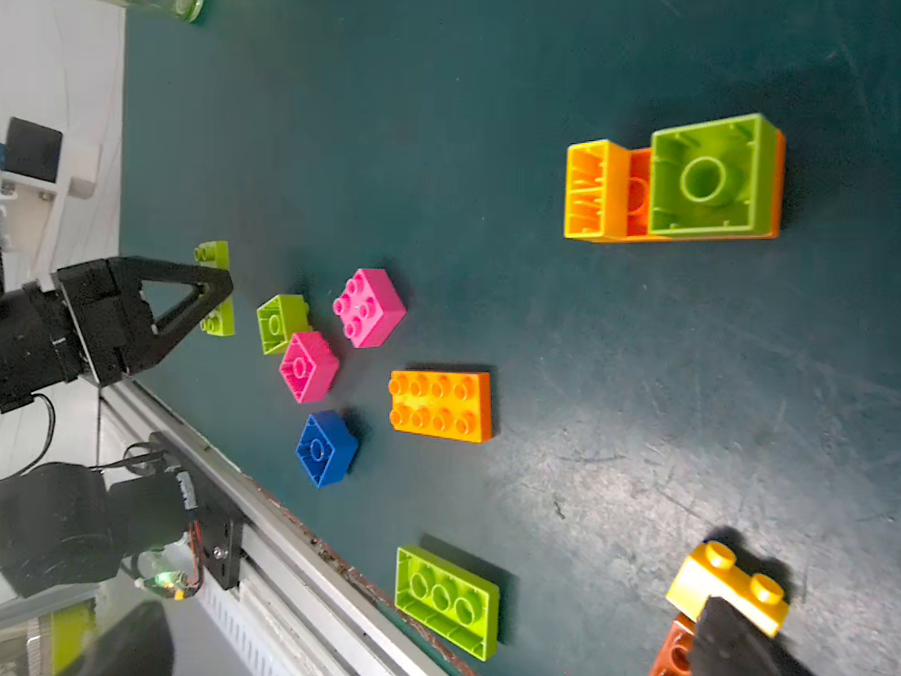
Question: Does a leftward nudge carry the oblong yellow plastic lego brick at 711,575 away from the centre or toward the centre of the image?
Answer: Toward the centre

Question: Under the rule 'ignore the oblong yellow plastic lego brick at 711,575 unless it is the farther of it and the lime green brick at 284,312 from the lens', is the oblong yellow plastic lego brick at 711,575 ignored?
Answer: Yes

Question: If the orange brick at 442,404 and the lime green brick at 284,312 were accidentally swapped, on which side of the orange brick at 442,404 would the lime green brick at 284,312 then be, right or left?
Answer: Right

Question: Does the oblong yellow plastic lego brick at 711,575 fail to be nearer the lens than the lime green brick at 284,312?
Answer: No

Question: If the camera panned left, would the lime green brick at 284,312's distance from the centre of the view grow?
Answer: No

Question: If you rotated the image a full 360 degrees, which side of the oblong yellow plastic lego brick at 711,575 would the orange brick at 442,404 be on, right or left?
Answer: Left

